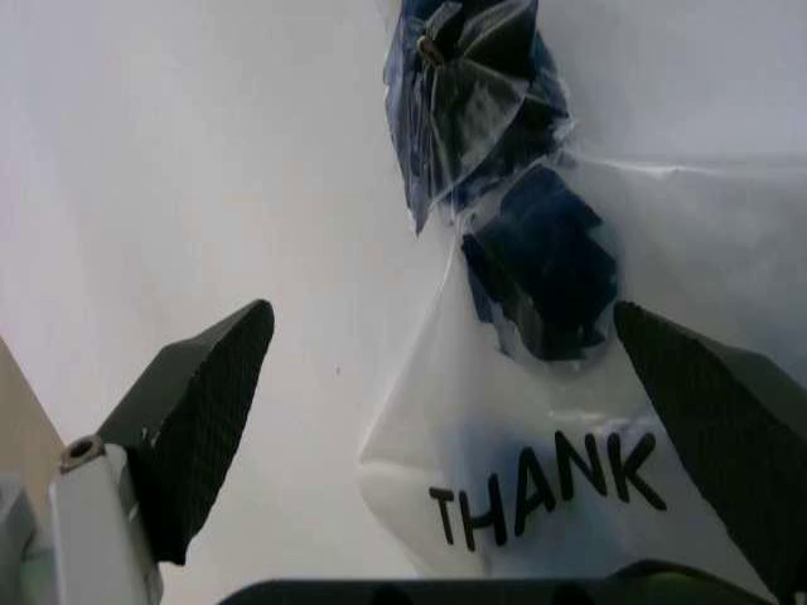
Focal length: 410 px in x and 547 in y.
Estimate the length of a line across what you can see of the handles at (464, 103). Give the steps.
Physical size ≈ 5.6 cm
Opposite edges: (388, 122), (558, 81)
Size in the image = √((558 − 388)² + (122 − 81)²) = 175 px
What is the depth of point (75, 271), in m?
0.42
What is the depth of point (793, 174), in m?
0.10
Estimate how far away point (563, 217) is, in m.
0.12
